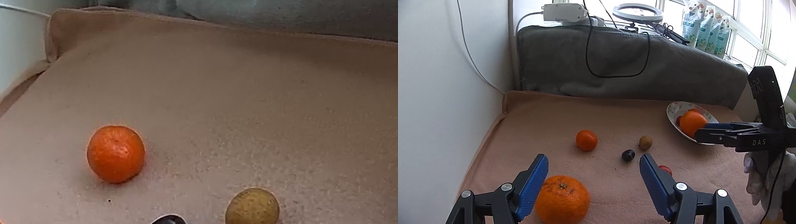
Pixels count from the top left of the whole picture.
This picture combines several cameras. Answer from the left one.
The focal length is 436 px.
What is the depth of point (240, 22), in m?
0.354
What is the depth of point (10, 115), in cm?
41.9
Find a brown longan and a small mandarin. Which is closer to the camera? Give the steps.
Brown longan: at (253, 214), depth ≈ 22.5 cm
Small mandarin: at (116, 154), depth ≈ 28.8 cm
Comparison: 22.5 < 28.8
Closer: brown longan
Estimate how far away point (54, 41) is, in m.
0.461
